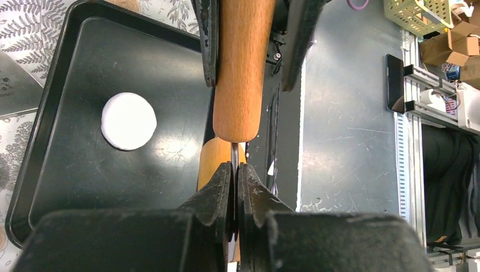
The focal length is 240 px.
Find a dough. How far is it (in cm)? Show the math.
Location: (129, 119)
Edge pixels: (115, 147), (140, 96)
Apparent size = √((140 − 115)² + (147 − 96)²) = 57 px
Real size ≈ 8.1 cm
Depth = focal length × real size ÷ apparent size = 240 × 8.1 ÷ 57 = 34.1 cm
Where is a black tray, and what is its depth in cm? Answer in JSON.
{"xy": [122, 53], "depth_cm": 37.4}
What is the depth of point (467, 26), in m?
2.297
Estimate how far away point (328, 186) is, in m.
0.532
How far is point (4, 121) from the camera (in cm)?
30.3
